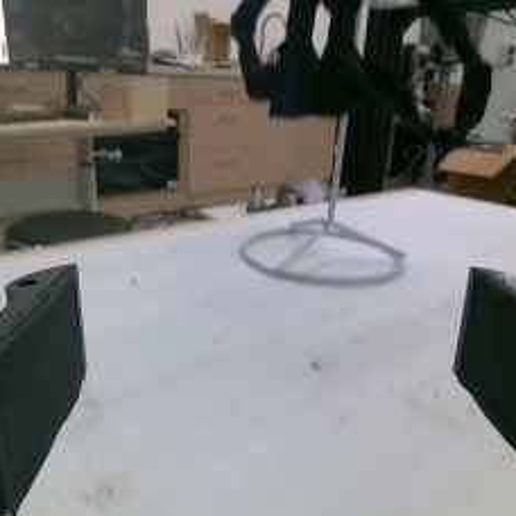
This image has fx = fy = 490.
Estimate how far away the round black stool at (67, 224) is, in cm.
123.8
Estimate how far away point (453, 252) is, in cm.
44.4
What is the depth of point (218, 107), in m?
2.889
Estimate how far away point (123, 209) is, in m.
2.773
